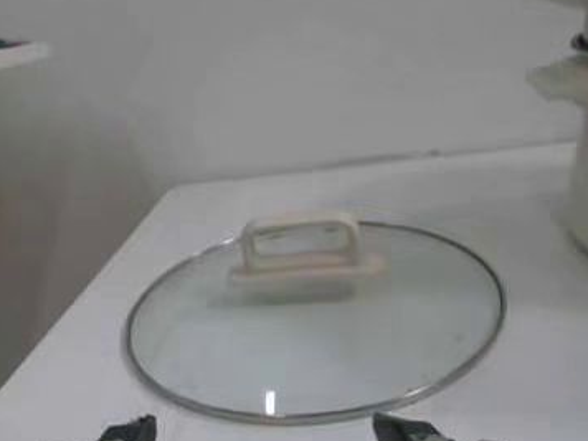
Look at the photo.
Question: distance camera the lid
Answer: Approx. 0.393 m

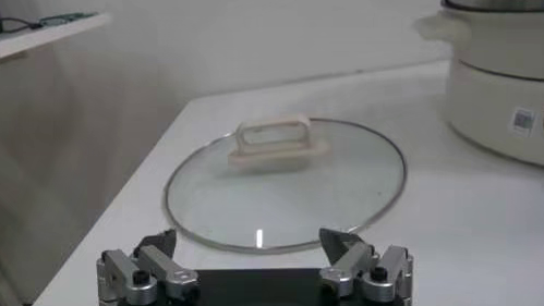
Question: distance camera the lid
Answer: Approx. 0.410 m

